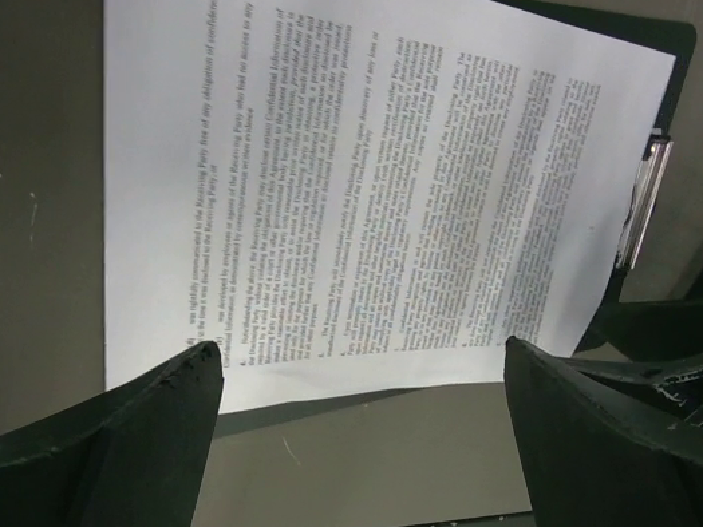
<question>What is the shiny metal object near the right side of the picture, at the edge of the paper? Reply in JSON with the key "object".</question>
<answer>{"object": "clipboard clip"}</answer>
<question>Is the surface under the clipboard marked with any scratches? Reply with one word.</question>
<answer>Yes</answer>
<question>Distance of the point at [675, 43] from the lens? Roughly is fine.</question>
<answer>about 308 millimeters</answer>
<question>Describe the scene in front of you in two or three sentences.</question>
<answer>White paper covered in printed paragraphs lies on a dark clipboard with a metal clip, turned so the text runs sideways. The clipboard rests on a plain grey-brown surface with a few light scratches. Two dark gripper fingers reach in from the bottom corners.</answer>
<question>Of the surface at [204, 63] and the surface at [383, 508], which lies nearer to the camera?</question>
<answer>the surface at [204, 63]</answer>
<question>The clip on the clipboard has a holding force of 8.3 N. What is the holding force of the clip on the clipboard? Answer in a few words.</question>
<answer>8.3 N</answer>
